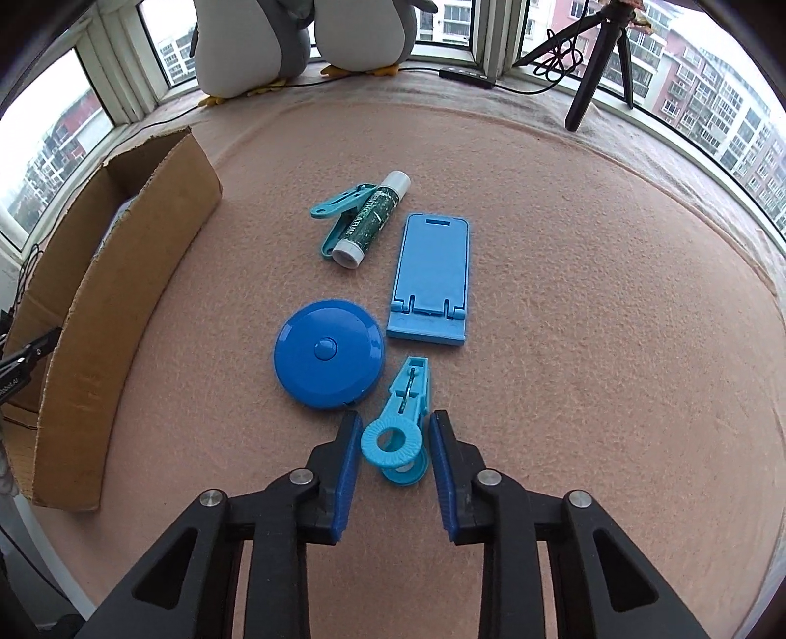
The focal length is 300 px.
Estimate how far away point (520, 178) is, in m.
0.18
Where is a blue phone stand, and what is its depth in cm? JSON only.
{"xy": [430, 277], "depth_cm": 14.8}
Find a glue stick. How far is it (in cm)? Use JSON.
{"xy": [371, 218], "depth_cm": 15.1}
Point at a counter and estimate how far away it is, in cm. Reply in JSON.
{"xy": [589, 320], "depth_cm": 14.2}
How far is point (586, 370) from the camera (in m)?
0.13
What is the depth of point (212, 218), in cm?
18.0
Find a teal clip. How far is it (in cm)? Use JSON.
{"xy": [348, 200], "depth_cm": 14.8}
